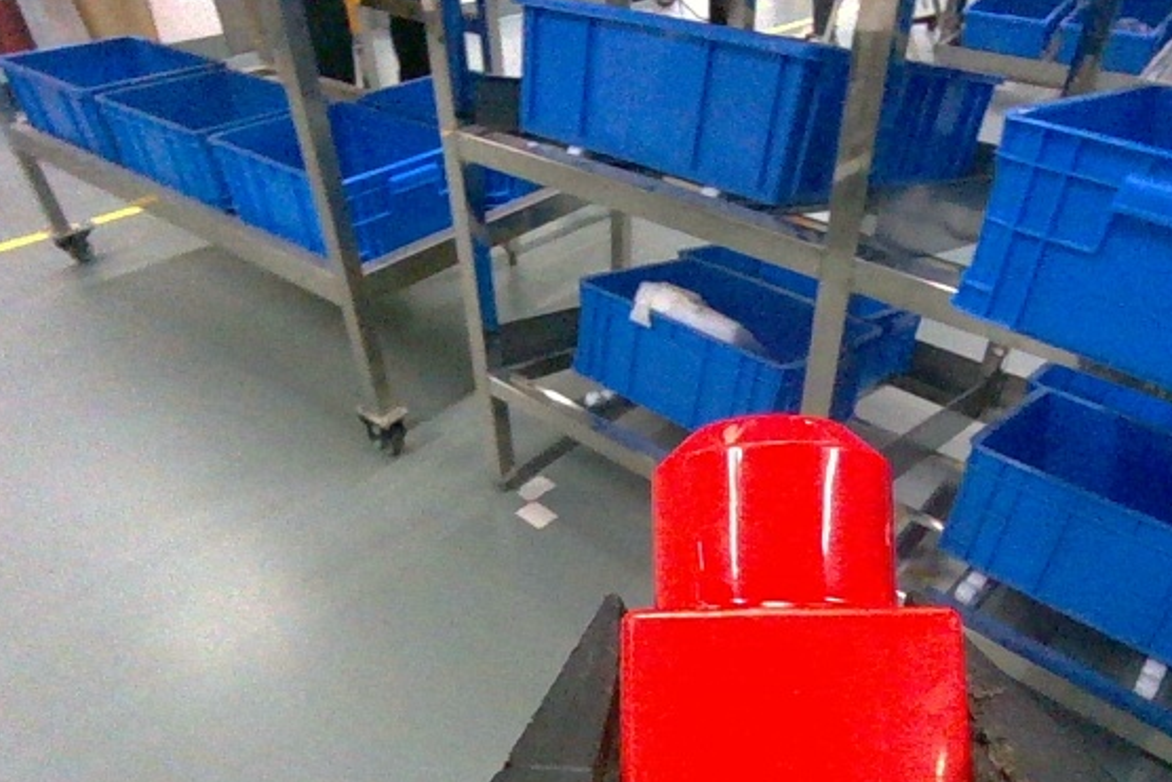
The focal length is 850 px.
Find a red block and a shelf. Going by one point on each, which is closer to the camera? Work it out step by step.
Red block: pixel (793, 757), depth ≈ 7.3 cm
Shelf: pixel (846, 251), depth ≈ 89.0 cm
Compare the depths: 7.3 < 89.0
Answer: red block
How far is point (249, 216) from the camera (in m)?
1.690
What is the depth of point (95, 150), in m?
2.003
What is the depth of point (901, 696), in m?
0.075
